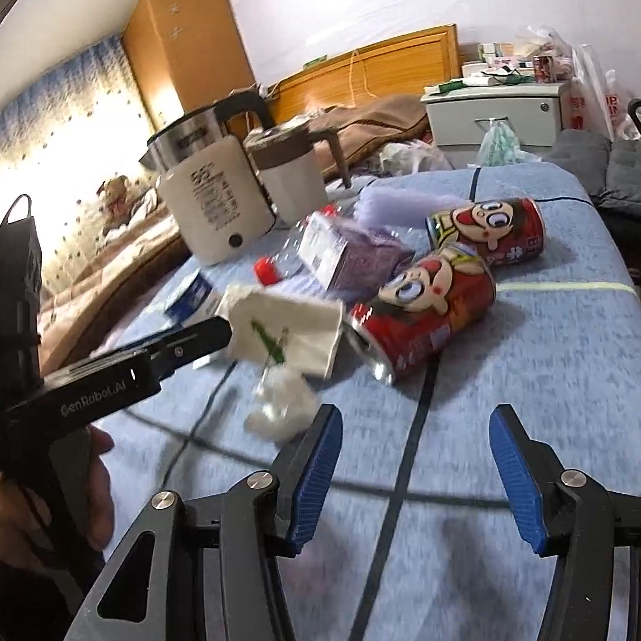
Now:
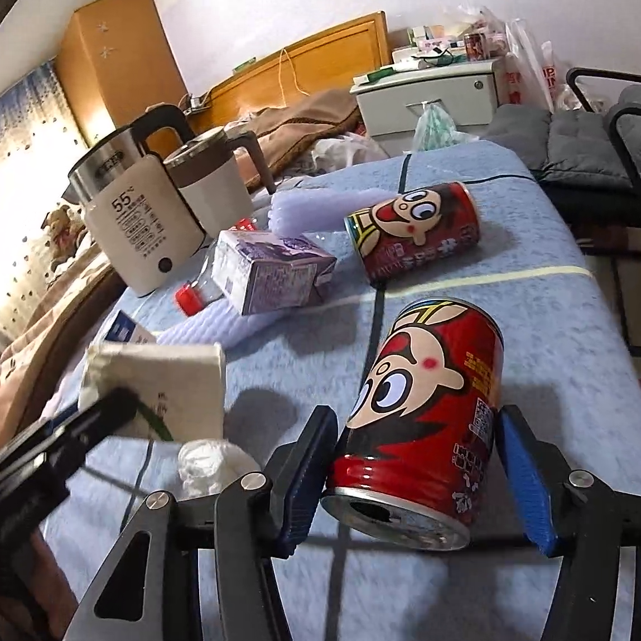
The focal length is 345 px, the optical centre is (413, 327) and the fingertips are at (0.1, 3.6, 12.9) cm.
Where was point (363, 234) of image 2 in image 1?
[444, 234]
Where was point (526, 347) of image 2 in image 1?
[574, 345]
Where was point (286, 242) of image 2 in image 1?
[371, 232]
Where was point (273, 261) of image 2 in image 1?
[363, 246]
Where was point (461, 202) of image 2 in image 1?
[529, 216]
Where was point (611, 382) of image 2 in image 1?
out of view
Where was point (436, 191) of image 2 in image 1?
[510, 204]
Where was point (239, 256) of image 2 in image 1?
[332, 237]
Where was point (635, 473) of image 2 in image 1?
out of view
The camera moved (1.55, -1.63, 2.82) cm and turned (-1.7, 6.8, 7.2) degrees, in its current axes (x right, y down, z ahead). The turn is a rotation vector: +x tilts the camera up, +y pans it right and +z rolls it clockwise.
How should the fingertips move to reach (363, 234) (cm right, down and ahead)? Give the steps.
In image 1: (444, 234)
Lens distortion: too large to triangulate
Estimated depth ≈ 20.9 cm
Right of the camera ≈ -3.1 cm
Down from the camera ≈ -5.8 cm
From the fingertips = (right, down, depth) - fingertips = (-3.1, -5.8, 20.9) - (0.1, 3.6, 12.9) = (-3.2, -9.4, 8.0) cm
Between the fingers? no
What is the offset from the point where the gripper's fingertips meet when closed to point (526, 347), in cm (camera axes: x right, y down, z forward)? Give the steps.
In image 1: (574, 345)
Lens distortion: large, but it mostly cancels out here
Corrected for the turn = (574, 345) rotated by (1.7, -6.8, -7.2) degrees = (527, 317)
Shift in y = 317 - 347 = -30 px
Pixels from centre = 317 - 327 = -10 px
Depth = (focal length · move down - pixels from centre · move ahead) / shift = (345 · (-1.63) - (-10) · 2.82) / (-30) = (-562.35 - (-28.2)) / (-30) = -534.15 / (-30) = 17.8 cm
Right of the camera ≈ 6.1 cm
Down from the camera ≈ 1.1 cm
From the fingertips = (right, down, depth) - fingertips = (6.1, 1.1, 17.8) - (0.1, 3.6, 12.9) = (6.0, -2.5, 4.9) cm
Between the fingers? no
